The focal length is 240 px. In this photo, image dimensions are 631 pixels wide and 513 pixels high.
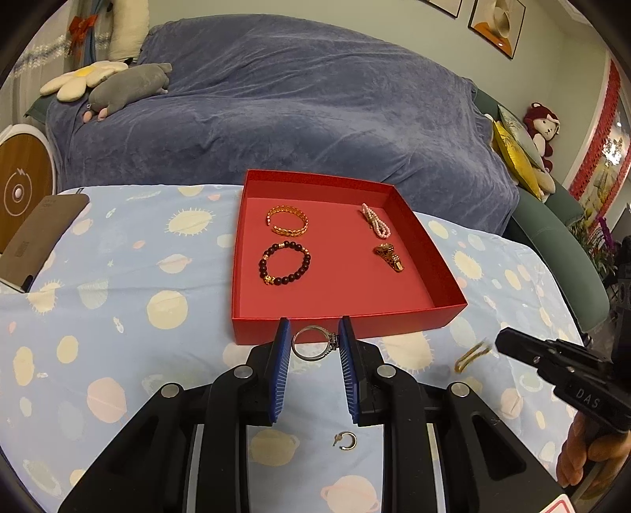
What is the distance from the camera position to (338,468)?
0.482ft

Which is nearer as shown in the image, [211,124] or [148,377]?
[148,377]

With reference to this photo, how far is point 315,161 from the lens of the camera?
743 mm

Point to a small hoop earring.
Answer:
[346, 441]

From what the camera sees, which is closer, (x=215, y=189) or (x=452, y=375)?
(x=452, y=375)

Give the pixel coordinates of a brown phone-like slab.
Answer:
(40,236)

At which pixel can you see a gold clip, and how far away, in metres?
[389,256], 0.316 metres

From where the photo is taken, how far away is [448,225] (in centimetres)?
44.5

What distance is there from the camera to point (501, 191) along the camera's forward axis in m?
0.889

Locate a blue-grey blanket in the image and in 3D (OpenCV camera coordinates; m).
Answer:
(296, 102), at (-0.085, -0.669, 0.842)

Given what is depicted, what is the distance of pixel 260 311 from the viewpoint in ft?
0.769

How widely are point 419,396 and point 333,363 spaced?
15.9cm

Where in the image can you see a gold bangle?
[287,220]

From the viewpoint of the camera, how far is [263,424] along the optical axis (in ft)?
0.217

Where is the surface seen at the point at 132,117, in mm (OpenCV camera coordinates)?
(-667, -534, 570)

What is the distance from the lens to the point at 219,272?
0.833 ft

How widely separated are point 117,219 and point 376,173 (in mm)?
759

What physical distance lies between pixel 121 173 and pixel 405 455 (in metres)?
1.020

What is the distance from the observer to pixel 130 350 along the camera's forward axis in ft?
0.553

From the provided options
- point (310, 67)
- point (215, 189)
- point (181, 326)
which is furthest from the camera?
point (310, 67)

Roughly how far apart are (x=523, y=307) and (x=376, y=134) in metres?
0.724

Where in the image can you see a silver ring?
(314, 343)

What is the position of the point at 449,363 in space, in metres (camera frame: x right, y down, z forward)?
(0.153, 0.113, 0.236)
